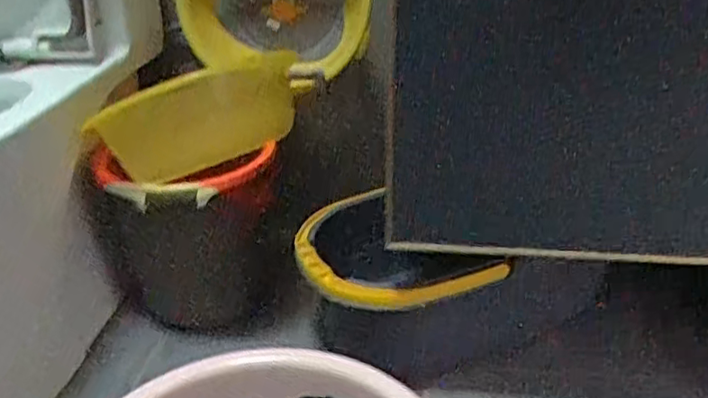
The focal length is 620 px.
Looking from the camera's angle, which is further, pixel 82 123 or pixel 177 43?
pixel 177 43

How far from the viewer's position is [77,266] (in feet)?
2.790

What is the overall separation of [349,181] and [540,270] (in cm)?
40.6

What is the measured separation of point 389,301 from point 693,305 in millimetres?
343

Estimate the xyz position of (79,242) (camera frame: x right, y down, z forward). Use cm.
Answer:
(-37.3, 5.9, 85.0)

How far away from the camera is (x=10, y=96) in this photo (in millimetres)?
792

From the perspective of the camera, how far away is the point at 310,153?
40.87 inches

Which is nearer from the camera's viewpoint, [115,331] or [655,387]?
[655,387]

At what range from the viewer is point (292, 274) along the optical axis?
87.7 cm

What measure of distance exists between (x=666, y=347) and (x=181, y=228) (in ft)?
2.063

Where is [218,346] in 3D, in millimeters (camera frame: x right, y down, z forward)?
(-202, 219, 929)

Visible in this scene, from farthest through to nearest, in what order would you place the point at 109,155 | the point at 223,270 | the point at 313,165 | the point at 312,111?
the point at 313,165 → the point at 312,111 → the point at 223,270 → the point at 109,155

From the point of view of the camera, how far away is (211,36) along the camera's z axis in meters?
0.916

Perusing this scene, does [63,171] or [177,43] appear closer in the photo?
[63,171]

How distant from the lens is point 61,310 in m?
0.852

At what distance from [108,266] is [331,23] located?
46.4 cm

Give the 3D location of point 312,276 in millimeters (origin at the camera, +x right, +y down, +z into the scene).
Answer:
(-52, 97, 781)

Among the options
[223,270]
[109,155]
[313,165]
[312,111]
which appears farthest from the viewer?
[313,165]

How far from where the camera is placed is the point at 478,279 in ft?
2.476

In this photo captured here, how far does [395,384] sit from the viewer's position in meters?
0.650

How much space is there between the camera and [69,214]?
2.756 feet

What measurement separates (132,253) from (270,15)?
41.6 centimetres

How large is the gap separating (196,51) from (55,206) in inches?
11.91
